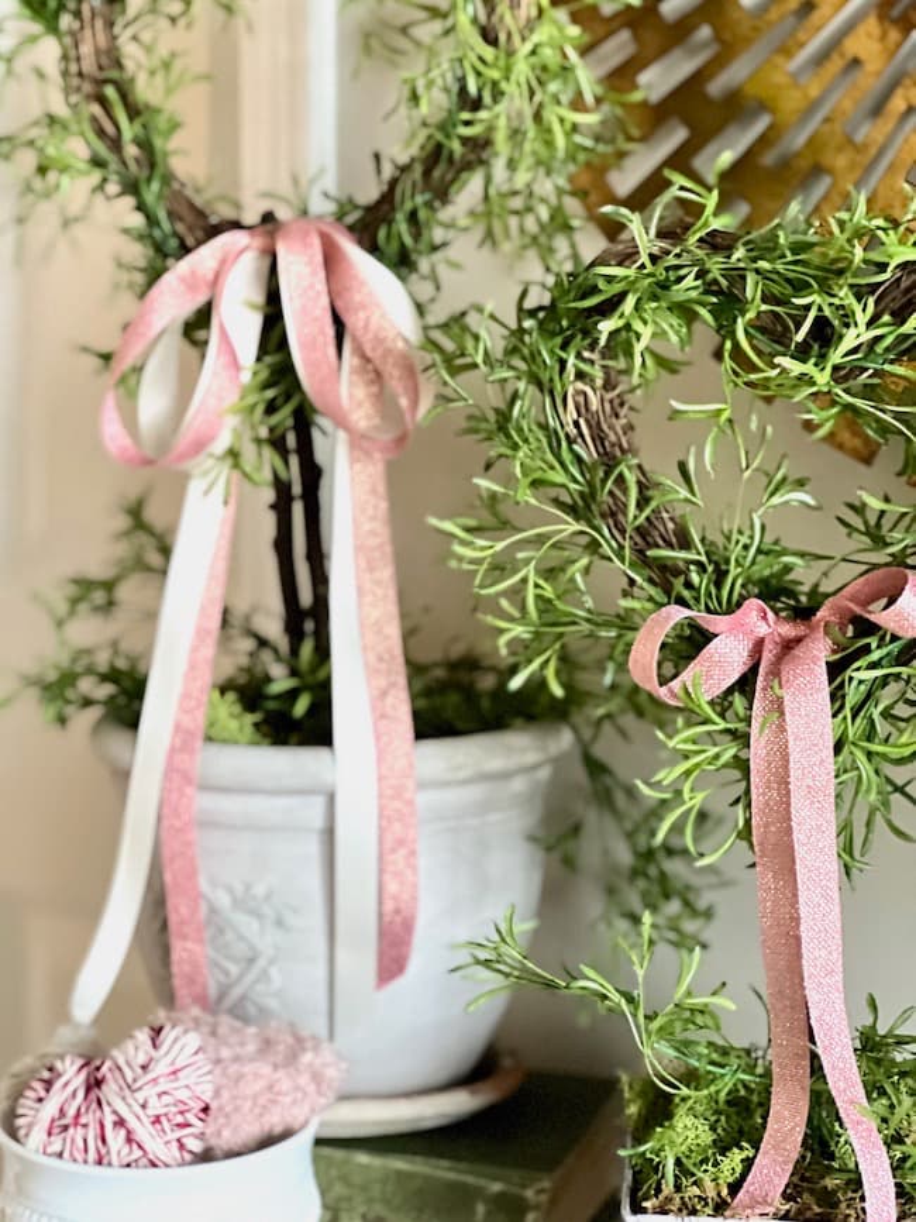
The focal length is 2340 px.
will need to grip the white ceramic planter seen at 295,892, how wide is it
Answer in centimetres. 14.4 cm
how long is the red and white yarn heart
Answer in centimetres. 6.6 cm
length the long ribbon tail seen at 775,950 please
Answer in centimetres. 17.8 cm
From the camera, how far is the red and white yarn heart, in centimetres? 75.9 cm
